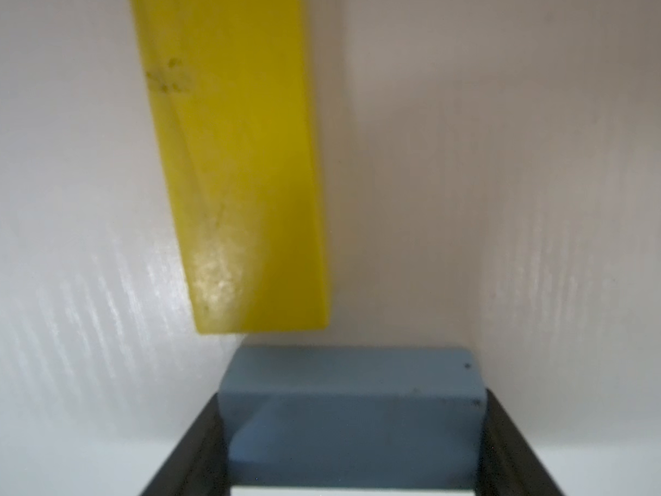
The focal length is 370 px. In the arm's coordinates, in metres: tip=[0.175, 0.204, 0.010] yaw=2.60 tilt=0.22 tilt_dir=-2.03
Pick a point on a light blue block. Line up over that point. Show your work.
Light blue block: at (349, 414)
Spot straight below the gripper: (345, 420)
Gap right in the picture ≈ 0.000 m
Gap up in the picture ≈ 0.013 m
Picture right, in the arm's axes = (cos(yaw), sin(yaw)) = (cos(2.60), sin(2.60)) = (-0.857, 0.516)
Picture up, in the arm's axes = (-sin(yaw), cos(yaw)) = (-0.516, -0.857)
Move = gap right · picture right + gap up · picture up = 0.000 · (-0.857, 0.516) + 0.013 · (-0.516, -0.857) = (-0.007, -0.011) m
Target = tip + move = (0.175, 0.204) + (-0.007, -0.011) = (0.168, 0.193) m
Length of the move = √((-0.007)² + (-0.011)²) = 0.013 m
Lined up before the move (within 0.02 m)? 0.013 < 0.02, so yes
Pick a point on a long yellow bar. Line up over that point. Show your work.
Long yellow bar: at (230, 115)
Spot straight below the gripper: (345, 420)
Gap right in the picture ≈ -0.022 m
Gap up in the picture ≈ 0.072 m
Picture right, in the arm's axes = (cos(yaw), sin(yaw)) = (cos(2.60), sin(2.60)) = (-0.857, 0.516)
Picture up, in the arm's axes = (-sin(yaw), cos(yaw)) = (-0.516, -0.857)
Move = gap right · picture right + gap up · picture up = -0.022 · (-0.857, 0.516) + 0.072 · (-0.516, -0.857) = (-0.018, -0.073) m
Target = tip + move = (0.175, 0.204) + (-0.018, -0.073) = (0.157, 0.131) m
Length of the move = √((-0.018)² + (-0.073)²) = 0.075 m
Lined up before the move (within 0.02 m)? 0.075 ≥ 0.02, so no
